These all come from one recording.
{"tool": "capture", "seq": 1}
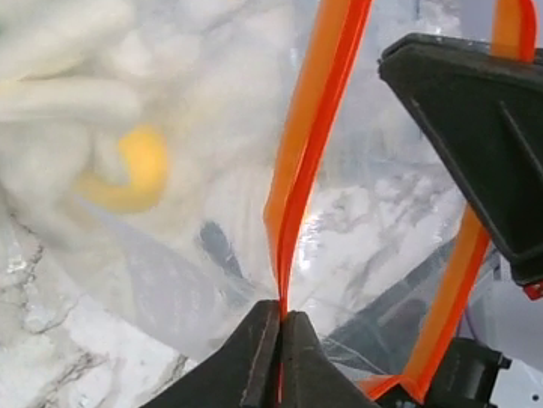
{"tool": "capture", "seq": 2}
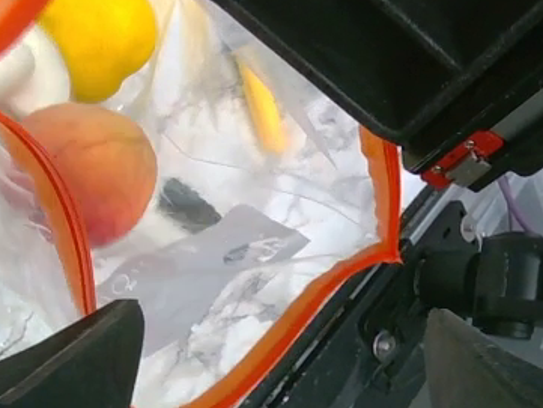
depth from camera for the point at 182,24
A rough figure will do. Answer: Approximately 16 inches.
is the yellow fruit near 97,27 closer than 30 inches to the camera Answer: Yes.
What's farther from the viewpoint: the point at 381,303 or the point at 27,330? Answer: The point at 381,303.
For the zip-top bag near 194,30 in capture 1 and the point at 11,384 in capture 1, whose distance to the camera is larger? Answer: The zip-top bag near 194,30 in capture 1.
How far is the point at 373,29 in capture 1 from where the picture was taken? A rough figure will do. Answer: Approximately 23 inches.
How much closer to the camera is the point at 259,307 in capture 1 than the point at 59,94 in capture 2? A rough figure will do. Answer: 6 inches.
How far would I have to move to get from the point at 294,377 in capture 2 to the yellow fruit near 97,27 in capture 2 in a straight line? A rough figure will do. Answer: Approximately 12 inches.
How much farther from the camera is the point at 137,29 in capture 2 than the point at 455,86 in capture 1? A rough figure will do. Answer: 6 inches.
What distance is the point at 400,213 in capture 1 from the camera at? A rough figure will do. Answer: Approximately 26 inches.
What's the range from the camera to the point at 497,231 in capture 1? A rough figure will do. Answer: Approximately 8 inches.
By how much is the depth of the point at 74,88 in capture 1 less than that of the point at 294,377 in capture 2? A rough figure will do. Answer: 5 inches.
